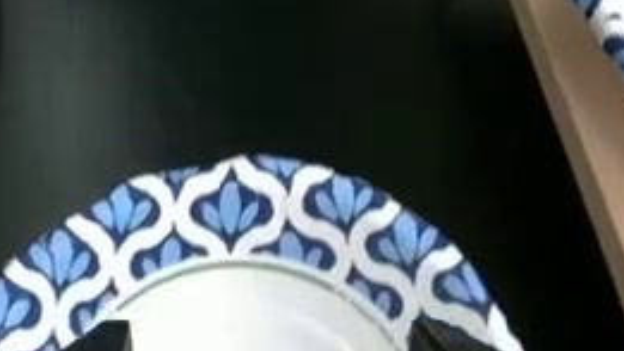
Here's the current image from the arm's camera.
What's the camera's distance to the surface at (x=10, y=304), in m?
Roughly 0.240 metres
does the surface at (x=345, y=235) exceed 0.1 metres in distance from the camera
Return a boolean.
True
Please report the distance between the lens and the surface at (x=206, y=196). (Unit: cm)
Roughly 27.7 centimetres
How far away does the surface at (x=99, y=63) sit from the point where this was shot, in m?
Roughly 0.355 metres
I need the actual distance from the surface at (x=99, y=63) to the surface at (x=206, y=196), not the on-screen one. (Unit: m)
Roughly 0.115 metres
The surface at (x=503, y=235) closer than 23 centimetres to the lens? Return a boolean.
False
